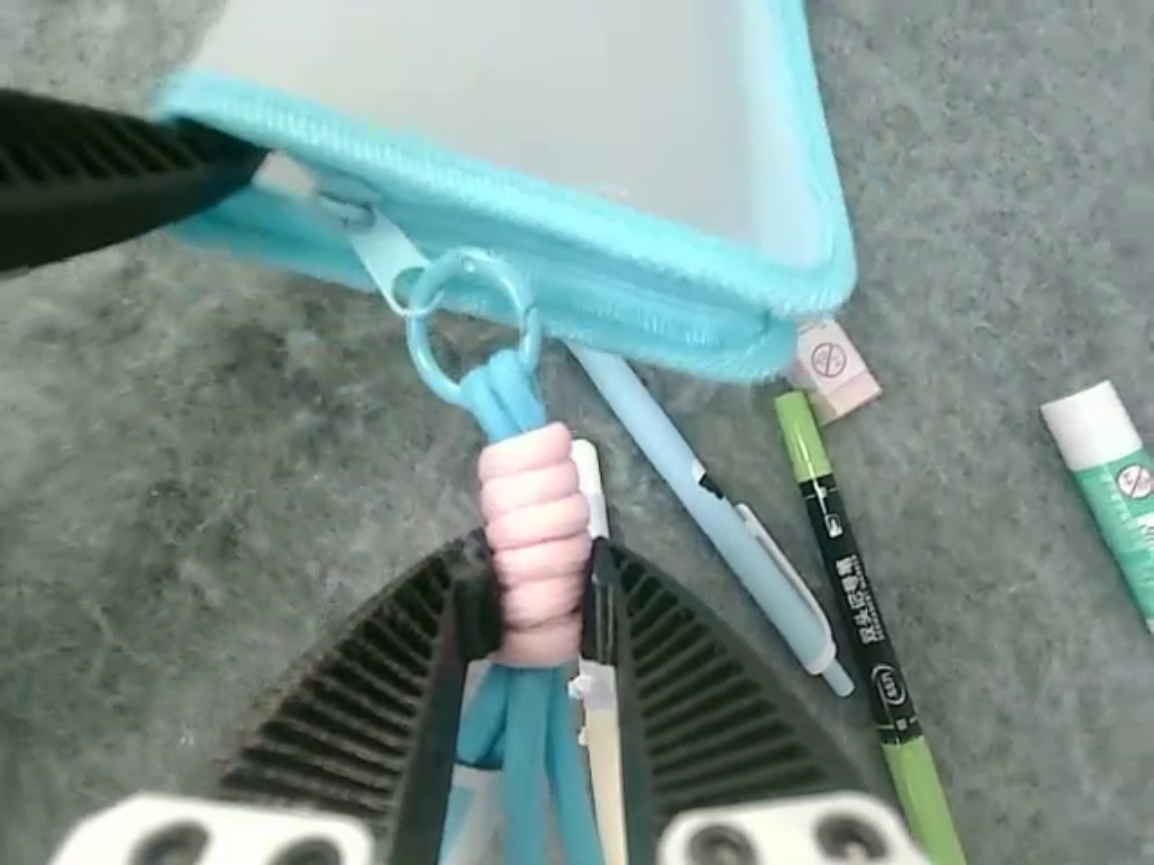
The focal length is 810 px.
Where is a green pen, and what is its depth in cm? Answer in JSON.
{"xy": [891, 703], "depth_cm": 22.2}
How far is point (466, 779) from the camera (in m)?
0.130
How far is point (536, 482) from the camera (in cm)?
13.1
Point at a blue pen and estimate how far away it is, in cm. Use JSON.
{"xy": [787, 602], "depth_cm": 22.3}
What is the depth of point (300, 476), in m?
0.222
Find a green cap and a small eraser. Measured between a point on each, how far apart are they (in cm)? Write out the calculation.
Green cap: at (796, 415), depth ≈ 23.8 cm
Small eraser: at (832, 370), depth ≈ 24.5 cm
Offset across the image ≈ 1.9 cm
Depth offset = 24.5 - 23.8 = 0.7 cm
Total distance = sqrt(offset across the image^2 + depth offset^2) = sqrt(1.9^2 + 0.7^2) = 2.0 cm
